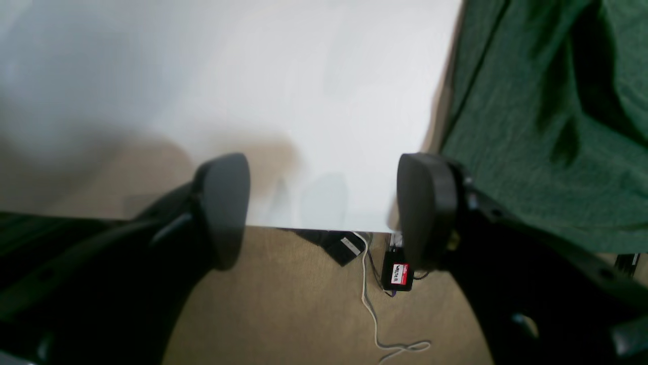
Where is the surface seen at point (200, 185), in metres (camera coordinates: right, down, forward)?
(-0.035, 0.000, 0.076)

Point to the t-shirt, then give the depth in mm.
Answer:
(546, 116), 162 mm

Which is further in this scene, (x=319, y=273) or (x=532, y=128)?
(x=319, y=273)

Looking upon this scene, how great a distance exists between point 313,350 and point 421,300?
1.583 feet

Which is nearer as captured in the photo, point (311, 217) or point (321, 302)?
point (311, 217)

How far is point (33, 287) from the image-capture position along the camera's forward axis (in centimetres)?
4.7

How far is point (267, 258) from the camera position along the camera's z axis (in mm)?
1016

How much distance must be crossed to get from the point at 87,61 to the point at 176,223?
0.477ft

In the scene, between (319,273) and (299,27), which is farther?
(319,273)

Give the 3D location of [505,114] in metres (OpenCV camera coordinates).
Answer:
(0.104, -0.041, 0.161)

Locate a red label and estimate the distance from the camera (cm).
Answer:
(398, 275), 93.8 cm

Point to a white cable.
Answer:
[364,299]

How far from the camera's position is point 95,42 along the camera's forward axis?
14.6 cm

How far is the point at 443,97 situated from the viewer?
0.519 feet

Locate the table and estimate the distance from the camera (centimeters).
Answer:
[304, 101], 15.6 centimeters

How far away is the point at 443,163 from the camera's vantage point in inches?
3.24

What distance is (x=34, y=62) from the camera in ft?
0.482

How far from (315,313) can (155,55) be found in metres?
1.090

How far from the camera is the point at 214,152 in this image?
0.526 ft

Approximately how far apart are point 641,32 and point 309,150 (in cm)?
21.2

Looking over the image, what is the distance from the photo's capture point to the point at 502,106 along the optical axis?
0.521ft
